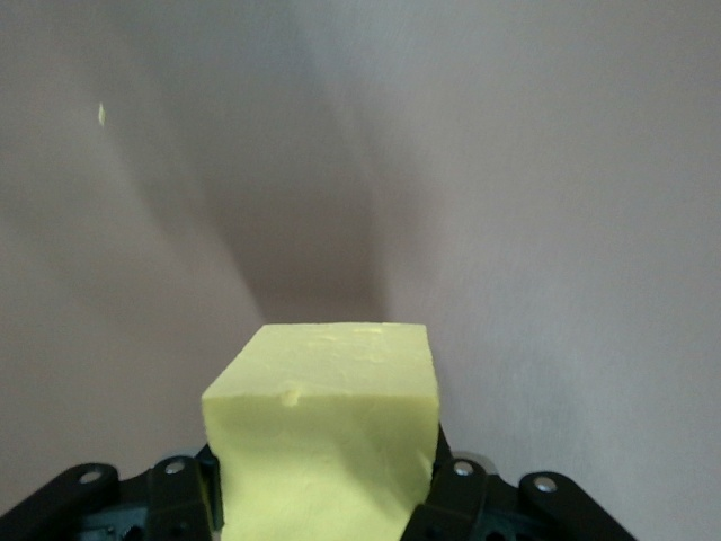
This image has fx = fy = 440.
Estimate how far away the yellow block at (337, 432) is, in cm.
11.7
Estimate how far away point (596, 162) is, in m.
0.20
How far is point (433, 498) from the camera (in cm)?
9.8
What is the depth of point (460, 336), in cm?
23.0
